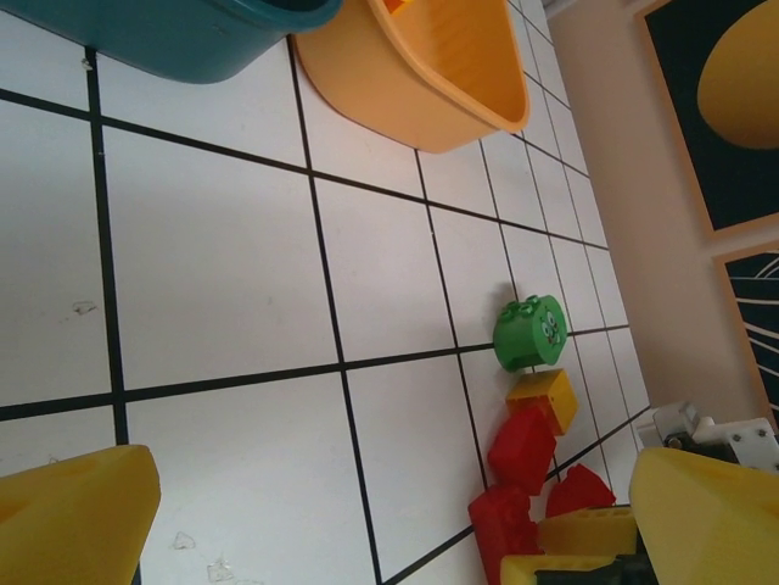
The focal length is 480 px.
(1) Laying a cloth over one half of the frame, left or right, which half leaves the green lego near column 531, row 329 covered?
Solution: right
(2) In a coordinate system for this image where y increases upward, would the green lego near column 531, row 329 get a lower y value than the red lego near column 520, row 453?
Solution: no
(3) Suppose the image is mirrored top-to-bottom; is the green lego near column 531, row 329 then positioned lower in it than the red lego near column 520, row 453?
Solution: yes
